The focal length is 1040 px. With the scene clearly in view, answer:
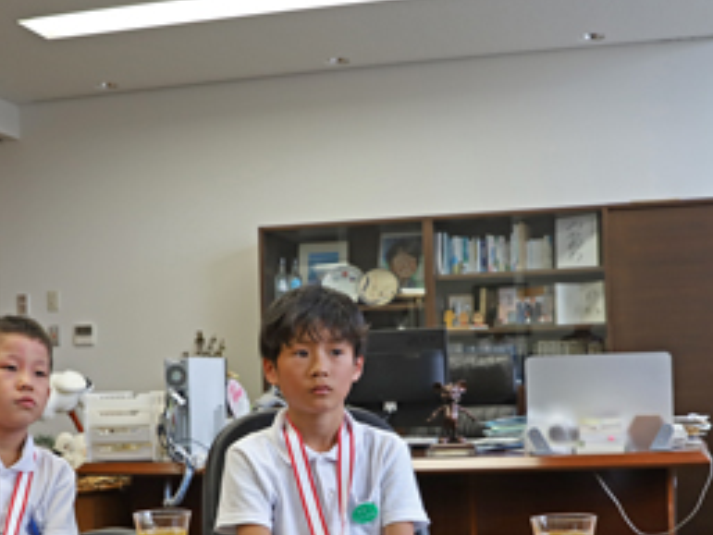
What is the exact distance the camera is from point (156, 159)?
6629 mm

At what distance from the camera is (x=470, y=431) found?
434 cm

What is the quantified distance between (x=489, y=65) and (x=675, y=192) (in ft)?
4.23

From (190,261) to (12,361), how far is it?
160 inches

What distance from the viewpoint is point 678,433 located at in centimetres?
371

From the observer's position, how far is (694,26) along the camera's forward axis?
220 inches

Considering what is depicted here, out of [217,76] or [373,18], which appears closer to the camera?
[373,18]

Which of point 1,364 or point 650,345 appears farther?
point 650,345

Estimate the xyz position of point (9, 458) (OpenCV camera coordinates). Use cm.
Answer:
(-78, 43, 236)

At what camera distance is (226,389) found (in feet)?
15.5

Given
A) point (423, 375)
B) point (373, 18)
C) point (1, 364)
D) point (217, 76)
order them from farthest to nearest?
point (217, 76) > point (373, 18) > point (423, 375) > point (1, 364)

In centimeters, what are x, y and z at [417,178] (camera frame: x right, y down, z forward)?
(36, -51, 619)

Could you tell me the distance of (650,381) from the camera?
358 cm

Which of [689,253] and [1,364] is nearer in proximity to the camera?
[1,364]

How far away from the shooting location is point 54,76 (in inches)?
244

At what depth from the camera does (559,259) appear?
572cm

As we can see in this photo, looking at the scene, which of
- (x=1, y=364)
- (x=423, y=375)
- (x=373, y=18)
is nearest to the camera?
(x=1, y=364)

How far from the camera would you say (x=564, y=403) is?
362 cm

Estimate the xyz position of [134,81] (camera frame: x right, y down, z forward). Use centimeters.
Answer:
(-131, -109, 639)

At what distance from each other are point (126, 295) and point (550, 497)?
3.71 meters

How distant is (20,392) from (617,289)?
12.3 feet

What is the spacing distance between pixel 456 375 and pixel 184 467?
1.45m

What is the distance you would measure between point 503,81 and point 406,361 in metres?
2.26
